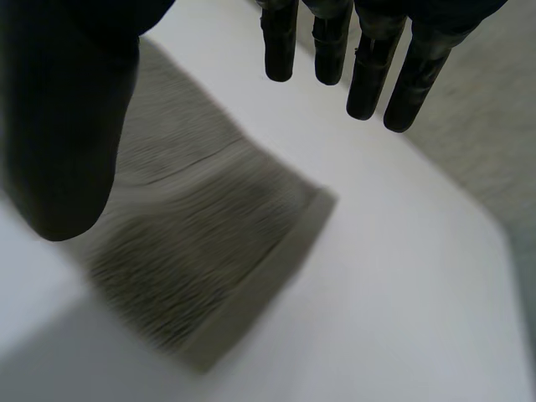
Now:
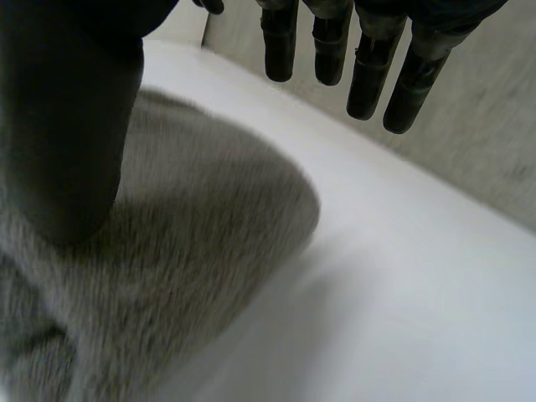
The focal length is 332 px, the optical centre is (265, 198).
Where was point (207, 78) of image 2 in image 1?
out of view
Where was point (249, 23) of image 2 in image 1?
out of view
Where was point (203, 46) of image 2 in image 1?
out of view
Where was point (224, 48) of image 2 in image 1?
out of view
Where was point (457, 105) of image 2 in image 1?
out of view
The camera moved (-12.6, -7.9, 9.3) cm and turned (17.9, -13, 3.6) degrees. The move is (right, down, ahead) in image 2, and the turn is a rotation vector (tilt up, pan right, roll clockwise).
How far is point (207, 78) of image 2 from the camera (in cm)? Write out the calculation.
In image 1: out of view, so can't triangulate
Depth by eye: about 64.4 cm
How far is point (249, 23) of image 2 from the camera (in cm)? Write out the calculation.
In image 1: out of view, so can't triangulate
Depth by eye: about 79.2 cm
